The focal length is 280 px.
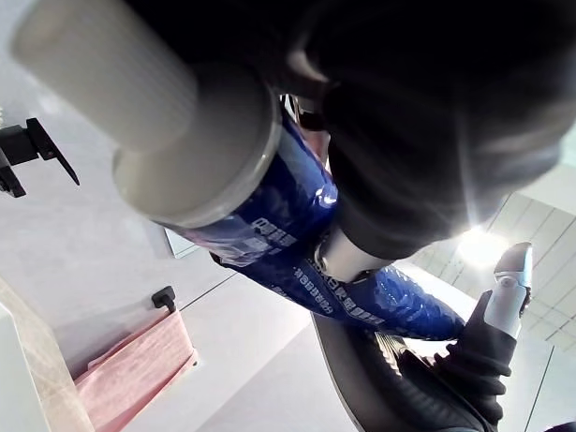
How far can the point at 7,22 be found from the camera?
36.2 cm

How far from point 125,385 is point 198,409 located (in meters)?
0.41

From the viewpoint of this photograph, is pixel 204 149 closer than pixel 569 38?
No

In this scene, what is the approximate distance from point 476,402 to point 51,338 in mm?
693

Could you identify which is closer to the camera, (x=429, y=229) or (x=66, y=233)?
(x=429, y=229)

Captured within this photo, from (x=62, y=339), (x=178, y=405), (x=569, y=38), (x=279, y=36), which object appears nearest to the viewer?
(x=569, y=38)

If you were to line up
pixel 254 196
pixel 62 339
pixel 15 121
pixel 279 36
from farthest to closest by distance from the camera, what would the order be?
pixel 62 339
pixel 15 121
pixel 254 196
pixel 279 36

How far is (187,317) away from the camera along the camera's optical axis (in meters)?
0.81

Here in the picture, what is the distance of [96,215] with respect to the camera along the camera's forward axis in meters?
0.55

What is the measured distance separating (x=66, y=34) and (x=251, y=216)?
0.06 m

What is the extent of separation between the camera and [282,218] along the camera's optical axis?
94 millimetres

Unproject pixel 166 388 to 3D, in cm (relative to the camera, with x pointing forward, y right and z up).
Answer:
(85.9, -37.5, -53.3)

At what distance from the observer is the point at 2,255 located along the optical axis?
18.20 inches

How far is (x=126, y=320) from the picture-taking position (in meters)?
0.71

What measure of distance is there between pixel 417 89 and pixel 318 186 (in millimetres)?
48

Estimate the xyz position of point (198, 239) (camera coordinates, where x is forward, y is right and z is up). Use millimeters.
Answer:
(95, -30, -8)

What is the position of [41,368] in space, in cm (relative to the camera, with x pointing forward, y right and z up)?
(41.0, -36.4, -22.5)

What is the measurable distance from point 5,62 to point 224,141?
1.675 ft

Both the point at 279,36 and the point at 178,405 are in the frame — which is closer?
the point at 279,36

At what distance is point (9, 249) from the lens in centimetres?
46.7

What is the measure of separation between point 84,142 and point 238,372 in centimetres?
95.7

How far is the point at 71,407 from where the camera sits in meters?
0.41

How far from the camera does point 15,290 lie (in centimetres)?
49.7
